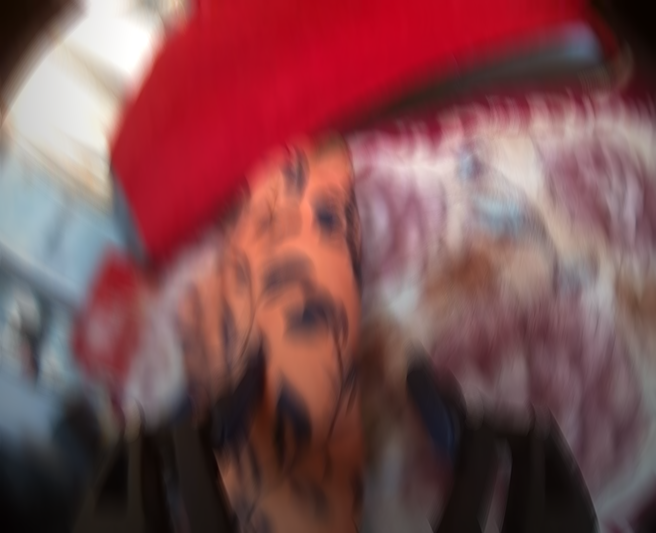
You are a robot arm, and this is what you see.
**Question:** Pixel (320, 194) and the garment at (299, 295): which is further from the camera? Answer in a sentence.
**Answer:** Pixel (320, 194), it's more distant.

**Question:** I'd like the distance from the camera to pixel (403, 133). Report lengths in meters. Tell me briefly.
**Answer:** Somewhere near 0.234 m.

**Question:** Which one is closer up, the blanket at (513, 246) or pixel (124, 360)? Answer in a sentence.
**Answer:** That would be the blanket at (513, 246).

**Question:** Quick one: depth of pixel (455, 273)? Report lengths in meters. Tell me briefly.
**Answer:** Estimated at 0.136 m.

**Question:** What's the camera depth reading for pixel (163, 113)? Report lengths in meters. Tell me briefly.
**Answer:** Close to 0.386 m.

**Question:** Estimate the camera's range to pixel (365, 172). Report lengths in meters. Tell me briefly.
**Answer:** About 0.229 m.

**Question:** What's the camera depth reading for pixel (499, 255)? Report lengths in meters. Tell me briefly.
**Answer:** Roughly 0.123 m from the viewpoint.

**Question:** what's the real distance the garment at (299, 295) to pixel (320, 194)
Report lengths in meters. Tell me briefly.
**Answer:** Somewhere around 0.069 m.

